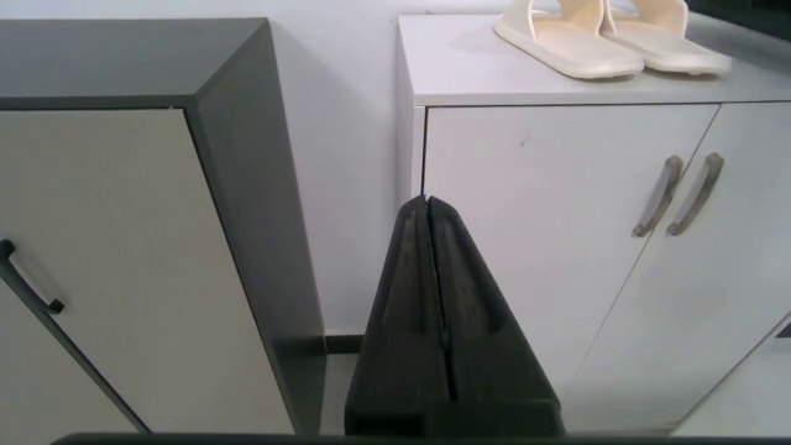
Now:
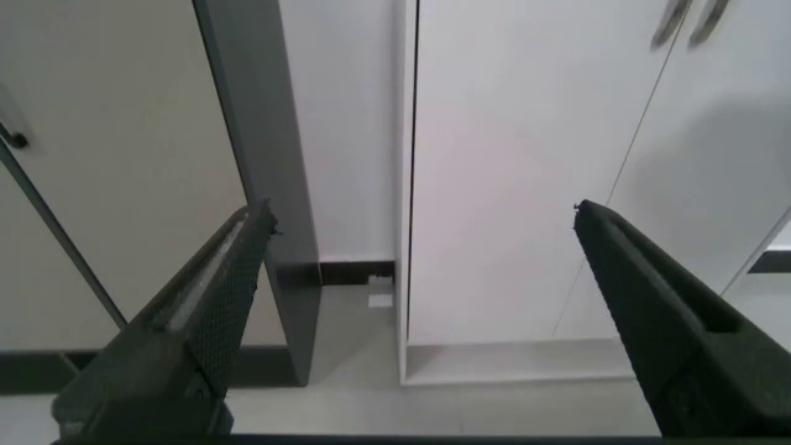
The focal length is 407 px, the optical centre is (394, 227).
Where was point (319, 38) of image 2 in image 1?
[327, 156]
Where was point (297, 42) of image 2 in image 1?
[306, 159]
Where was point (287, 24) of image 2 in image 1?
[297, 145]
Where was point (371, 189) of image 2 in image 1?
[374, 275]
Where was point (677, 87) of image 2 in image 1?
[657, 259]
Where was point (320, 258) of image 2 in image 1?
[325, 332]
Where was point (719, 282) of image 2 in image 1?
[702, 387]
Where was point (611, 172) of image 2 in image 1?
[598, 314]
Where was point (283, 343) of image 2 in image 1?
[292, 434]
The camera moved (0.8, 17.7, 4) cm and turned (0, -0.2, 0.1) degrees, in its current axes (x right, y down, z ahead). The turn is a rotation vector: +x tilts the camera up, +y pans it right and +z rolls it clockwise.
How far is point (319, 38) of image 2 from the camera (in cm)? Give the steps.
In image 1: (327, 156)
Lens distortion: small
With the camera's turn undone = (327, 156) rotated by (0, 0.2, -0.1) degrees = (328, 156)
Parallax in y = 156 - 38 = 118 px
Pixels from centre = 156 - 227 = -71 px
Depth = (focal length · move down - pixels from centre · move ahead) / parallax = (407 · 17.7 - (-71) · 4) / 118 = (7203.9 - (-284)) / 118 = 7487.9 / 118 = 63.5 cm
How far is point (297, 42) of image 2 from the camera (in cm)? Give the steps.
In image 1: (306, 159)
Lens distortion: small
With the camera's turn undone = (306, 159) rotated by (0, 0.2, -0.1) degrees = (307, 159)
Parallax in y = 159 - 42 = 117 px
Pixels from centre = 159 - 227 = -68 px
Depth = (focal length · move down - pixels from centre · move ahead) / parallax = (407 · 17.7 - (-68) · 4) / 117 = (7203.9 - (-272)) / 117 = 7475.9 / 117 = 63.9 cm
